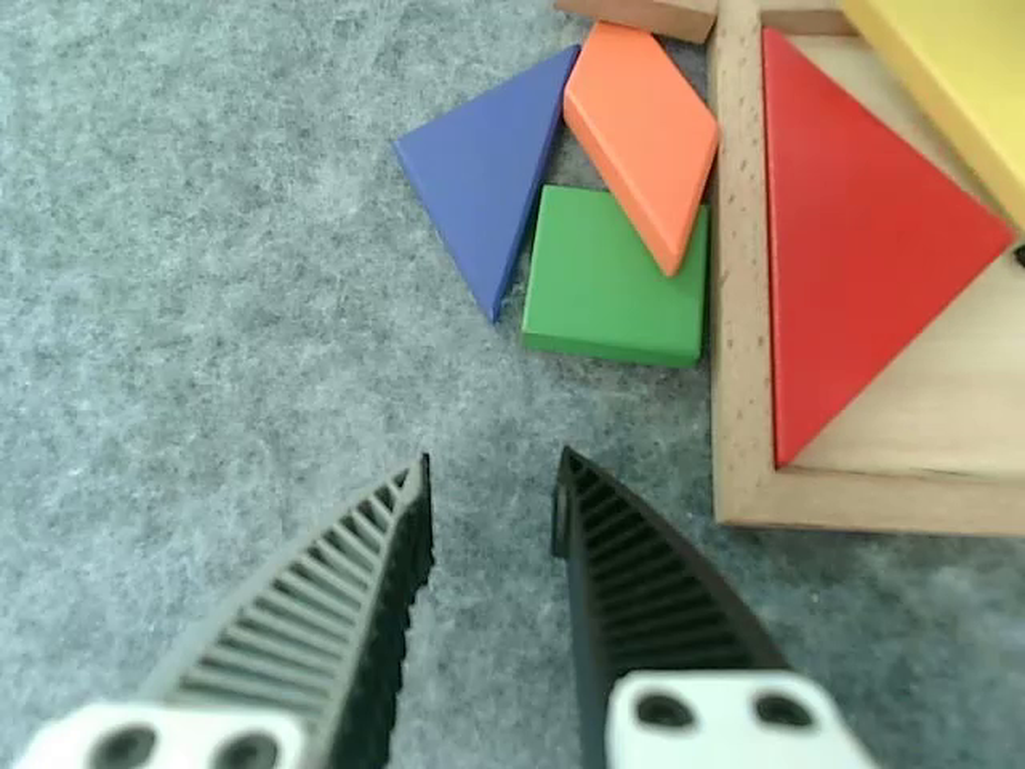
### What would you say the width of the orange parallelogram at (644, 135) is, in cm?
~2.5 centimeters

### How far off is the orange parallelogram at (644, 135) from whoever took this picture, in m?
~0.146 meters

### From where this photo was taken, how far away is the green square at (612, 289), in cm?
~14.1 centimeters

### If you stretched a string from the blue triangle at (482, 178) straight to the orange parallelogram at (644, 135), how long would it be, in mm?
~34 millimeters

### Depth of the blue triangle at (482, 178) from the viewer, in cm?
~15.0 centimeters

